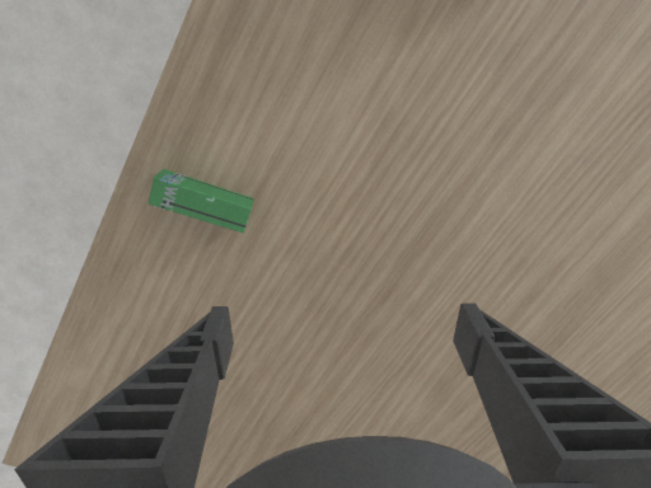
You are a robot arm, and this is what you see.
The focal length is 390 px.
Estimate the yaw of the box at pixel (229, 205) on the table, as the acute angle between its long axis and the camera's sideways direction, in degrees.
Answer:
~21 degrees
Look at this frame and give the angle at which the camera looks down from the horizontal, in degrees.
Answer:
~65 degrees
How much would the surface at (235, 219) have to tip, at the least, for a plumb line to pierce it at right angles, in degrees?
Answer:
~0 degrees
